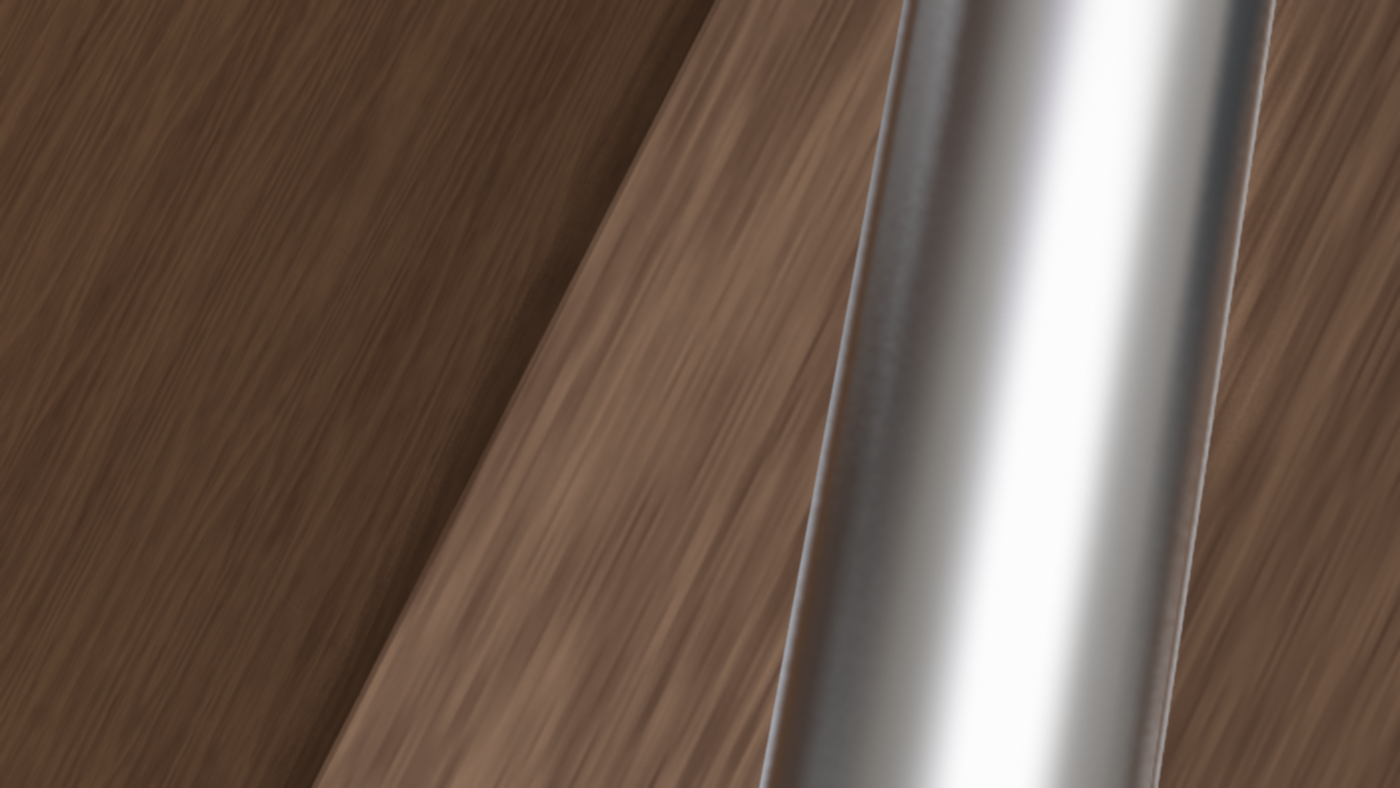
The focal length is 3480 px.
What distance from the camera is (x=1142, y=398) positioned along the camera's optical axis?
596mm

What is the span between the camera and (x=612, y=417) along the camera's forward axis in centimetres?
108.2

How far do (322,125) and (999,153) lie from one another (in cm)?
127.1

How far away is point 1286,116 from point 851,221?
5.58 inches

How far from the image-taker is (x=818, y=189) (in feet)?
3.586

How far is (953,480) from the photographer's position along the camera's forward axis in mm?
588

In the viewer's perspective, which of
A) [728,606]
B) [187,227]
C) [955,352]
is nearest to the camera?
[955,352]

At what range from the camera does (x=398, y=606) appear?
1813 millimetres

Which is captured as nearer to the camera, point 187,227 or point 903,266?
point 903,266

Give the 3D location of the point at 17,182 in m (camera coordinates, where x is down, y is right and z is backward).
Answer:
(-0.112, -0.361, -1.840)

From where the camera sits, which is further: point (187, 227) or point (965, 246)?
point (187, 227)

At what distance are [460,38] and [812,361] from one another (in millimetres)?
807

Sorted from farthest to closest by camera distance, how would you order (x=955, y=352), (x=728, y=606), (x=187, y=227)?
(x=187, y=227) > (x=728, y=606) > (x=955, y=352)

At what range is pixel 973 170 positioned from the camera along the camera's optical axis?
0.607 m

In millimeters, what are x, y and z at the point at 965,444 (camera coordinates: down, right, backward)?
(9, 45, -590)

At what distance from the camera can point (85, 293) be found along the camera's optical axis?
1833mm

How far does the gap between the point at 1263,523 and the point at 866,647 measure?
1.699ft

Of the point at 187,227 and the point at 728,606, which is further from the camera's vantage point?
the point at 187,227

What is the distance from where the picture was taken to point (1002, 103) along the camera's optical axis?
0.609 m

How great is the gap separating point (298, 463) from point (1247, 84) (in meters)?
1.239

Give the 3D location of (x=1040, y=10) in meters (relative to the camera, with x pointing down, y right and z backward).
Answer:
(-0.067, 0.060, -0.612)

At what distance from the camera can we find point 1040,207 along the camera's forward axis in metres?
0.600

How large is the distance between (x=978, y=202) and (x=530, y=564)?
0.489 metres
